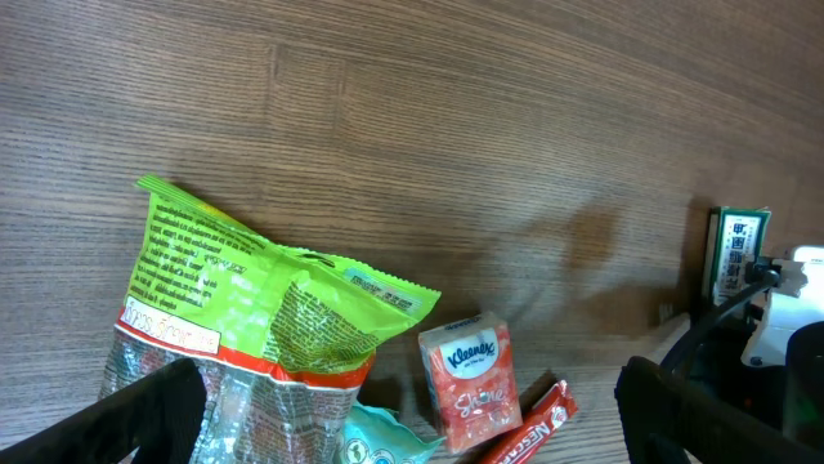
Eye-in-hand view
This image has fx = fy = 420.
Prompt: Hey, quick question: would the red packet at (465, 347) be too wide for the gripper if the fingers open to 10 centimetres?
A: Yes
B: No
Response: B

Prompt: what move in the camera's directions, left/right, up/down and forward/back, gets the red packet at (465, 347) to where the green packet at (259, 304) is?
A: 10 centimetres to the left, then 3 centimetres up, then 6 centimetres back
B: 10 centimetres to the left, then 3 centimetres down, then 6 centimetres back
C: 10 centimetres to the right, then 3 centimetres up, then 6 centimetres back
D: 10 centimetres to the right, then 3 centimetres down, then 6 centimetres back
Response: A

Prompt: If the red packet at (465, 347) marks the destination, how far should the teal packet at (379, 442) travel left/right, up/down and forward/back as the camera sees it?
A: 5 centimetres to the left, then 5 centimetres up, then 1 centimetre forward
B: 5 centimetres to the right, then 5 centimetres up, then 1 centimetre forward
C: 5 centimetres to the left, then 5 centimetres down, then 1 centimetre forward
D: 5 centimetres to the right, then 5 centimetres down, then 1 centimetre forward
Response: B

